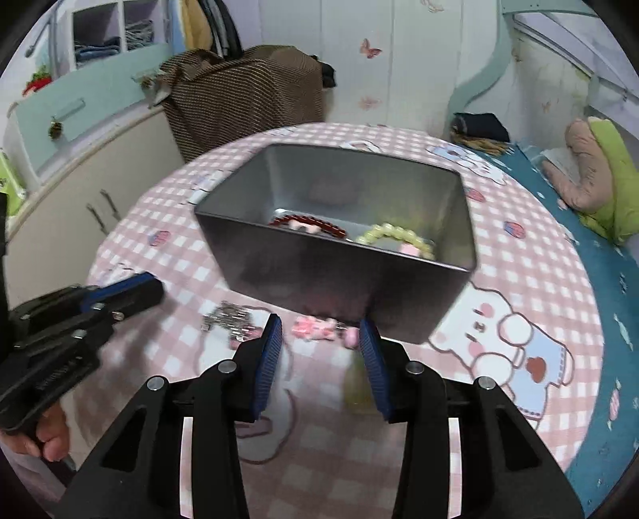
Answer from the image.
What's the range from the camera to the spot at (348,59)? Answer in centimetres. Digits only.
103.9
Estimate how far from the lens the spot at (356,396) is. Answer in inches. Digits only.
4.5
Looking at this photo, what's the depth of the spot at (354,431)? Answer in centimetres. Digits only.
10.2
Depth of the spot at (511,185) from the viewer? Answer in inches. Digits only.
10.2
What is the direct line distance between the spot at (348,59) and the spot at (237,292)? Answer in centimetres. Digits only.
145.8
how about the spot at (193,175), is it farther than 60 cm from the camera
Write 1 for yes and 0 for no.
0
